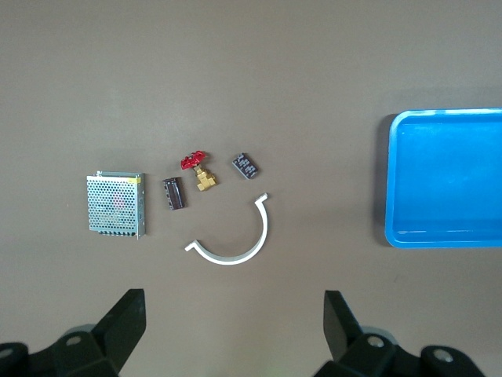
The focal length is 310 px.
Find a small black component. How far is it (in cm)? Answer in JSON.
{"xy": [171, 184], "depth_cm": 59.9}
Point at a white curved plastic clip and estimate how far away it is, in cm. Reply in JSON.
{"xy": [227, 261], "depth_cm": 62.8}
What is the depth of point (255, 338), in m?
0.672
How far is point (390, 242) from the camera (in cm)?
59.2
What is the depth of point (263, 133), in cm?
59.7
